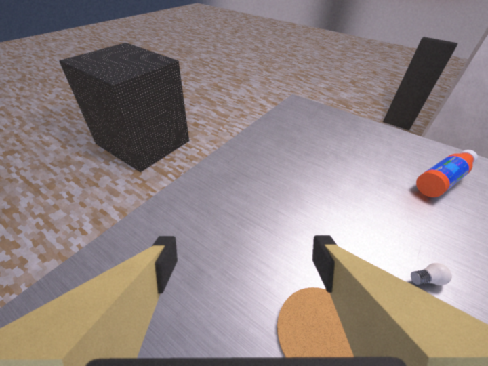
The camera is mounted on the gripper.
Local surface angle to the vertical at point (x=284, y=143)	90 degrees
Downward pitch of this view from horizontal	44 degrees
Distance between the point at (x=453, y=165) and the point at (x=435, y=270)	0.230 m
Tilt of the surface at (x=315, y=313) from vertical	90 degrees
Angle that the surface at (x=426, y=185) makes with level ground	90 degrees
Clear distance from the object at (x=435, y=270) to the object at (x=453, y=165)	0.150 m
